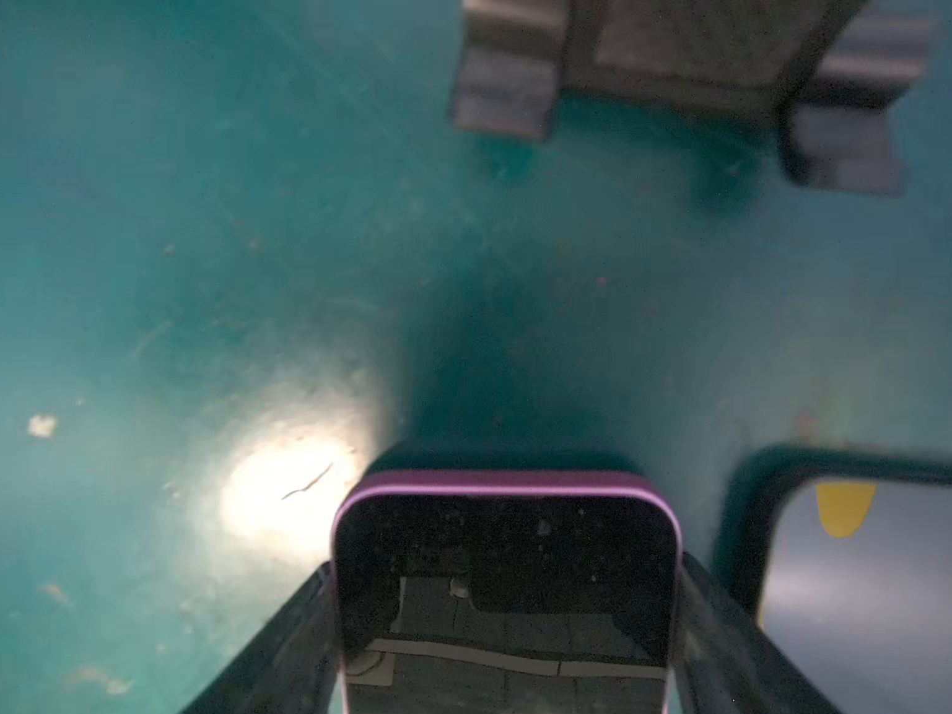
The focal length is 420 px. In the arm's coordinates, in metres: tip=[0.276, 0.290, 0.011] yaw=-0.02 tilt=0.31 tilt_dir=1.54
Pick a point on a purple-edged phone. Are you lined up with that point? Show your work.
Purple-edged phone: at (502, 612)
Where the gripper would land: (491, 580)
Error right in the picture ≈ 0.002 m
Error up in the picture ≈ 0.001 m
Picture right, in the arm's axes = (cos(yaw), sin(yaw)) = (cos(-0.02), sin(-0.02)) = (1.000, -0.020)
Picture up, in the arm's axes = (-sin(yaw), cos(yaw)) = (0.020, 1.000)
Move = error right × picture right + error up × picture up = 0.002 × (1.000, -0.020) + 0.001 × (0.020, 1.000) = (0.002, 0.001) m
Target = tip + move = (0.276, 0.290) + (0.002, 0.001) = (0.278, 0.291) m
Distance to move = √(0.002² + 0.001²) = 0.002 m
Lined up (within 0.02 m)? 0.002 < 0.02, so yes
